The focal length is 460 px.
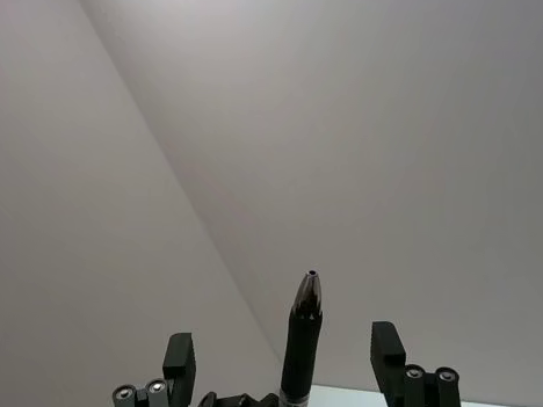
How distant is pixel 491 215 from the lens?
1.546ft

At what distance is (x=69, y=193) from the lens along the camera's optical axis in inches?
28.62

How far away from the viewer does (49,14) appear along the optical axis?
2.498 ft

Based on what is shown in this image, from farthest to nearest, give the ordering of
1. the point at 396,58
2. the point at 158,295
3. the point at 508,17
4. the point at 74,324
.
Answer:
1. the point at 158,295
2. the point at 74,324
3. the point at 396,58
4. the point at 508,17

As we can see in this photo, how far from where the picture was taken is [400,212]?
0.56m

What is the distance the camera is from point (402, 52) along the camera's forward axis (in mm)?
464

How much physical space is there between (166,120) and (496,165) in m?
0.61

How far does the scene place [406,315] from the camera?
0.63 metres

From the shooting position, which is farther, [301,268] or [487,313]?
[301,268]

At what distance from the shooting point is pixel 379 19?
0.47m

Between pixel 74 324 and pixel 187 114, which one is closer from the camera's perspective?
pixel 74 324

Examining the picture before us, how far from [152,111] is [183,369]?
788mm

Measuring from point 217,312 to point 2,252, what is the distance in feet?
1.30

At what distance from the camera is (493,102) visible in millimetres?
420

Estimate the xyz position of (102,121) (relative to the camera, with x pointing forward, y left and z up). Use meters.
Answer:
(0.790, 0.292, 0.142)

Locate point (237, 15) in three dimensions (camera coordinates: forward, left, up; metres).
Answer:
(0.603, 0.045, 0.248)

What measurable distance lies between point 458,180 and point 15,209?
60.6 centimetres

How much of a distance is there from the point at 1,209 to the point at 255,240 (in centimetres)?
40.6

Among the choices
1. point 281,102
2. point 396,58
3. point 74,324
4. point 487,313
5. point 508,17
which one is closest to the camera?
point 508,17

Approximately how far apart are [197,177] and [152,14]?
29.9 cm

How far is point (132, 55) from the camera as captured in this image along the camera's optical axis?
0.84 metres

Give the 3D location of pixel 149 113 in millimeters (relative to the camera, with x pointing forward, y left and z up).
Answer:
(899, 241, 178)

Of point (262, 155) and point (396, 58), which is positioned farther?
point (262, 155)
